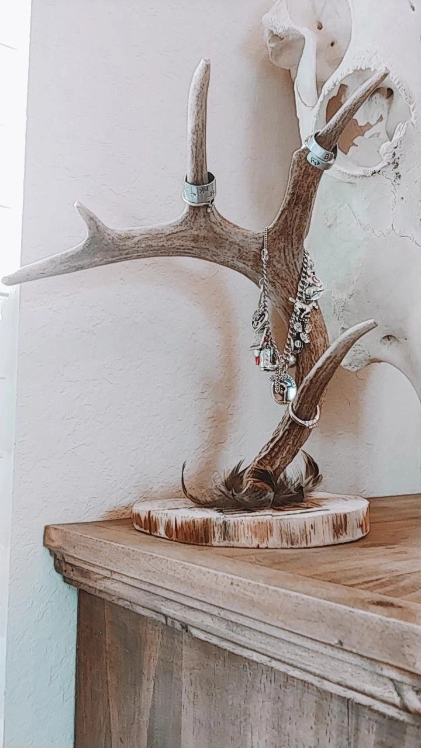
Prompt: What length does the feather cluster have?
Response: 0.086m

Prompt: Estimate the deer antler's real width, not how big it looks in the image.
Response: 0.251m

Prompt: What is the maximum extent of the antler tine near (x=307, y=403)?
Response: 0.133m

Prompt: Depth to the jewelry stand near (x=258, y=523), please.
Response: 0.602m

